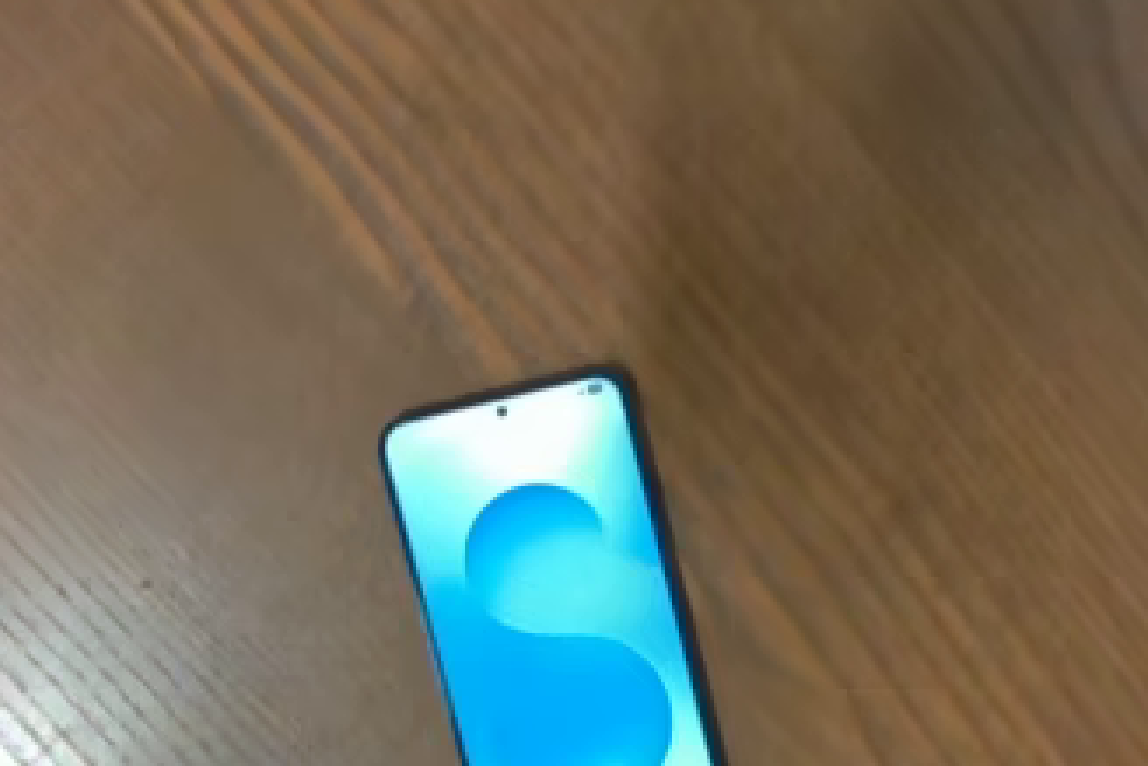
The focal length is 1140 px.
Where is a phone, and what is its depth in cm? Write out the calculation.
Location: (526, 494)
Edge pixels: (439, 674), (687, 613)
Size in the image = sqrt((687 - 439)**2 + (674 - 613)**2) = 255 px
True size ~ 7.7 cm
Depth = focal length * true size / size in the image = 1140 * 7.7 / 255 = 34.4 cm
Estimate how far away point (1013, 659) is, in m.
0.382
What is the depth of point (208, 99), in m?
0.319
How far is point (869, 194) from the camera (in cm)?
36.2
